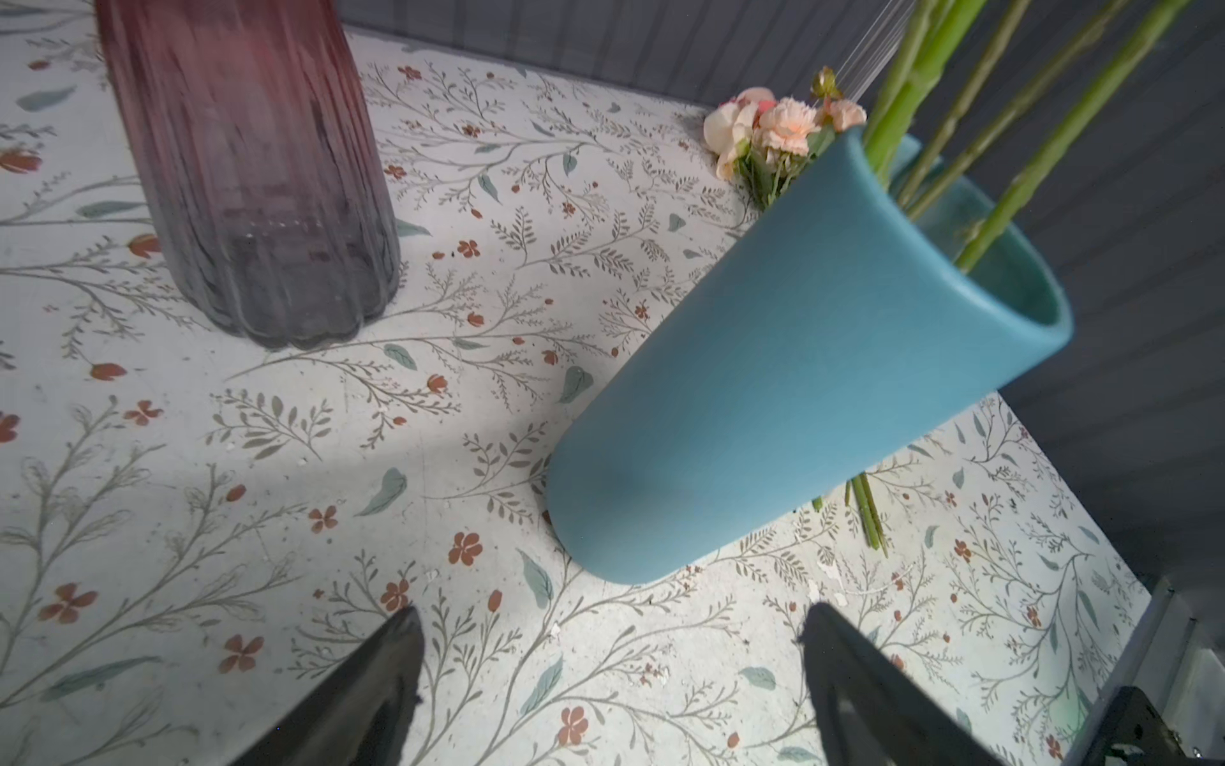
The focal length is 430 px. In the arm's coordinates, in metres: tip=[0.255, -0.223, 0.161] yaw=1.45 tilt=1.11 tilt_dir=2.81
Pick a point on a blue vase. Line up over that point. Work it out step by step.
Blue vase: pixel (831, 341)
Spot straight below the gripper: (498, 662)
Gap right in the image ≈ 0.036 m
Gap up in the image ≈ 0.051 m
Image right, in the arm's axes = (cos(yaw), sin(yaw)) = (cos(1.45), sin(1.45)) = (0.121, 0.993)
Image up, in the arm's axes = (-sin(yaw), cos(yaw)) = (-0.993, 0.121)
Move = gap right × image right + gap up × image up = 0.036 × (0.121, 0.993) + 0.051 × (-0.993, 0.121) = (-0.046, 0.042) m
Target = tip + move = (0.255, -0.223) + (-0.046, 0.042) = (0.209, -0.181) m
Distance to move = √((-0.046)² + 0.042²) = 0.062 m
Lined up to begin with (within 0.02 m)? 0.062 ≥ 0.02, so no
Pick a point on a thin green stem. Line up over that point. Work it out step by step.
Thin green stem: pixel (993, 232)
Spot straight below the gripper: (498, 662)
Gap right in the image ≈ 0.081 m
Gap up in the image ≈ 0.081 m
Image right, in the arm's axes = (cos(yaw), sin(yaw)) = (cos(1.45), sin(1.45)) = (0.121, 0.993)
Image up, in the arm's axes = (-sin(yaw), cos(yaw)) = (-0.993, 0.121)
Move = gap right × image right + gap up × image up = 0.081 × (0.121, 0.993) + 0.081 × (-0.993, 0.121) = (-0.071, 0.090) m
Target = tip + move = (0.255, -0.223) + (-0.071, 0.090) = (0.184, -0.133) m
Distance to move = √((-0.071)² + 0.090²) = 0.115 m
Lined up to begin with (within 0.02 m)? 0.115 ≥ 0.02, so no
